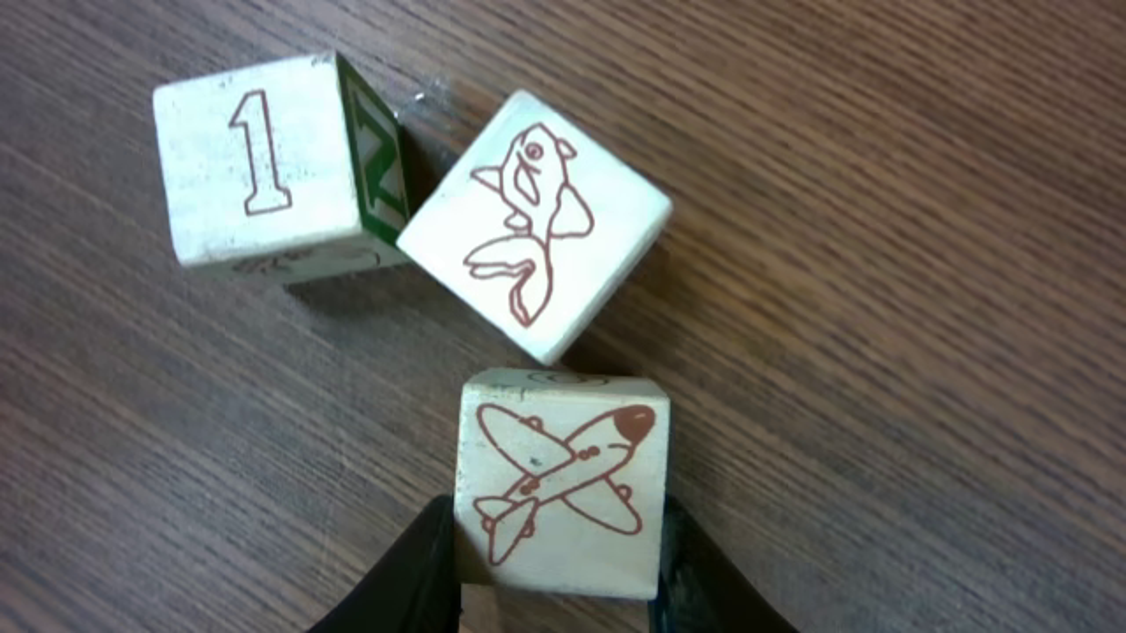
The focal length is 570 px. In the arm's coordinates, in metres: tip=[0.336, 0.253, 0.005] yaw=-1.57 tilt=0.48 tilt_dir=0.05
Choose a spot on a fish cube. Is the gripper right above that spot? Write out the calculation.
Fish cube: pixel (533, 229)
Going straight down, the gripper lands at: (556, 524)
Error right in the image ≈ -0.003 m
Error up in the image ≈ 0.046 m
Image right, in the arm's axes = (cos(yaw), sin(yaw)) = (cos(-1.57), sin(-1.57)) = (0.001, -1.000)
Image up, in the arm's axes = (-sin(yaw), cos(yaw)) = (1.000, 0.001)
Move = error right * image right + error up * image up = -0.003 * (0.001, -1.000) + 0.046 * (1.000, 0.001) = (0.046, 0.003) m
Target = tip + move = (0.336, 0.253) + (0.046, 0.003) = (0.382, 0.256) m
Length of the move = sqrt(0.046^2 + 0.003^2) = 0.046 m
Lined up (within 0.02 m)? 0.046 >= 0.02, so no
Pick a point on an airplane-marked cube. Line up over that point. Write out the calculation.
Airplane-marked cube: pixel (565, 431)
Going straight down, the gripper lands at: (556, 524)
Error right in the image ≈ 0.002 m
Error up in the image ≈ 0.017 m
Image right, in the arm's axes = (cos(yaw), sin(yaw)) = (cos(-1.57), sin(-1.57)) = (0.001, -1.000)
Image up, in the arm's axes = (-sin(yaw), cos(yaw)) = (1.000, 0.001)
Move = error right * image right + error up * image up = 0.002 * (0.001, -1.000) + 0.017 * (1.000, 0.001) = (0.017, -0.002) m
Target = tip + move = (0.336, 0.253) + (0.017, -0.002) = (0.353, 0.251) m
Length of the move = sqrt(0.017^2 + (-0.002)^2) = 0.017 m
Lined up to begin with (within 0.02 m)? 0.017 < 0.02, so yes
